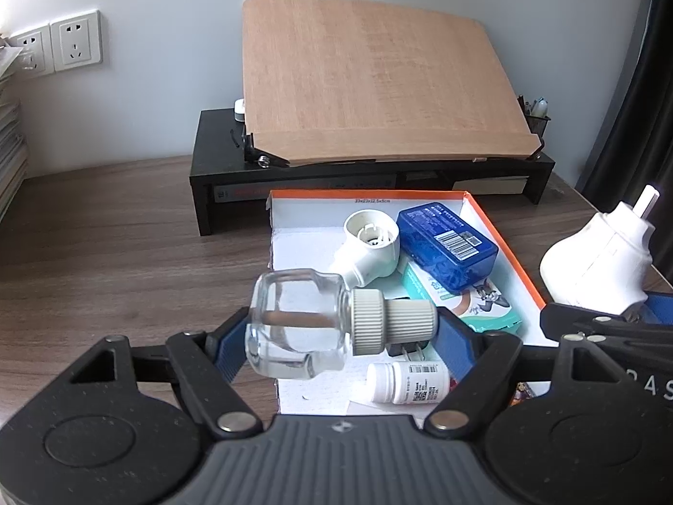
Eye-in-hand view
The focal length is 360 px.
Input: How much distance lies between the teal carton at [481, 306] and the blue case at [446, 245], point to point (metres)? Number only.
Output: 0.062
Input: Roughly how long would you say the blue case at [446, 245] is (metres)? Number only.
Output: 0.099
Input: Depth of the teal carton from the viewer (metres)? Number only.
Output: 0.293
